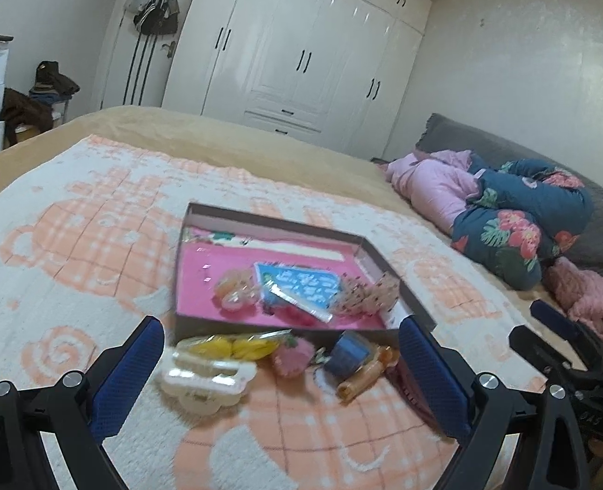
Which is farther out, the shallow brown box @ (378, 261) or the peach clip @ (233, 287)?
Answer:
The shallow brown box, it's more distant.
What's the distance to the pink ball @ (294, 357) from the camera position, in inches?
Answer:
Estimated at 8.8 in.
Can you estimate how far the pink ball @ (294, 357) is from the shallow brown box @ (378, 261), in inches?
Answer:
About 11.2 in, straight-line.
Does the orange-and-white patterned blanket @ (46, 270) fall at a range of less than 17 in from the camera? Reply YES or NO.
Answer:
YES
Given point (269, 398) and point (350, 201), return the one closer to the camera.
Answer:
Going with point (269, 398).
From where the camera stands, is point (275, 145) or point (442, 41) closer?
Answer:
Point (275, 145), by the look of it.
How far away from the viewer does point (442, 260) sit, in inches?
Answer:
Its depth is about 25.9 in.
